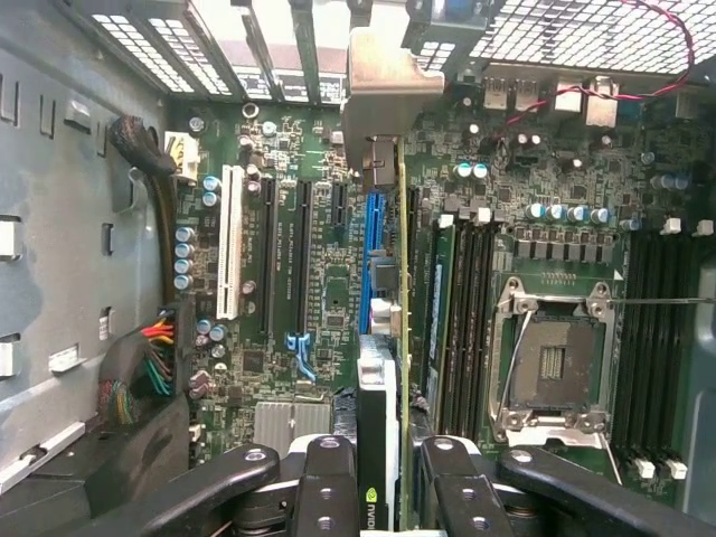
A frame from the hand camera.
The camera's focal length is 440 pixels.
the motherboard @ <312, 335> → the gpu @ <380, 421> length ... 14.4 cm
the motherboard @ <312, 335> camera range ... 26.4 cm
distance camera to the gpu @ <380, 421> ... 12.4 cm
